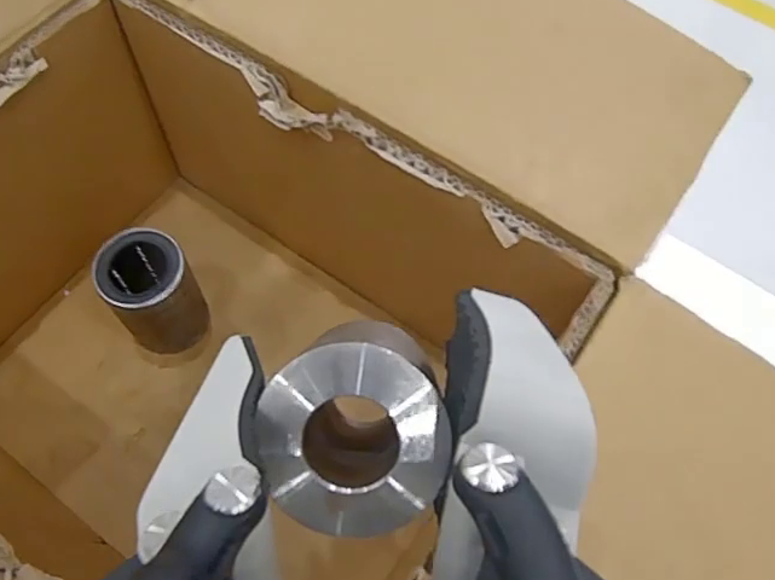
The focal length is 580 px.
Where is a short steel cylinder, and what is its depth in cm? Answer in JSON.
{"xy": [155, 297], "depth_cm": 31.2}
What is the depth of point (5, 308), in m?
0.360
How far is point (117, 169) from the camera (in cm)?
37.3
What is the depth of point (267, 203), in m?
0.374
